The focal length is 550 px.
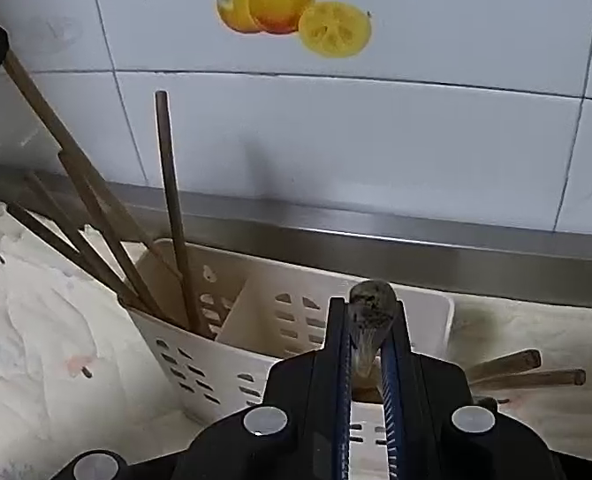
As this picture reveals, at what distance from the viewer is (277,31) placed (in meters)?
0.323

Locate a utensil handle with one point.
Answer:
(371, 300)

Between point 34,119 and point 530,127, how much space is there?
415 mm

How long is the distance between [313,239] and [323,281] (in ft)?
0.267

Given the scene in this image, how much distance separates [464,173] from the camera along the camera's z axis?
13.91 inches

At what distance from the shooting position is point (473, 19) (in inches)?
10.97

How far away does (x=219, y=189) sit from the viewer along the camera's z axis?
0.434 metres

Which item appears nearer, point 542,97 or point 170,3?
point 542,97

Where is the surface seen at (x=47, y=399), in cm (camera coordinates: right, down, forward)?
(-22.2, 14.5, 43.4)

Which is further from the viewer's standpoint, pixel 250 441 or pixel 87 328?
pixel 87 328

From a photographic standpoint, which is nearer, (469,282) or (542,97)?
(542,97)

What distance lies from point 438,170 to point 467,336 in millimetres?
132

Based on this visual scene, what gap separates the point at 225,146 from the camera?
0.402 meters

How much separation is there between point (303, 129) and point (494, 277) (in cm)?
17.4

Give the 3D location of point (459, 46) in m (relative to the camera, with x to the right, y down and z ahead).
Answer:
(0.094, -0.113, 0.293)

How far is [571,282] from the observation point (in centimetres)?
35.9

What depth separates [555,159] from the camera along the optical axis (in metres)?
0.323

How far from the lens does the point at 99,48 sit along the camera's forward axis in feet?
1.226
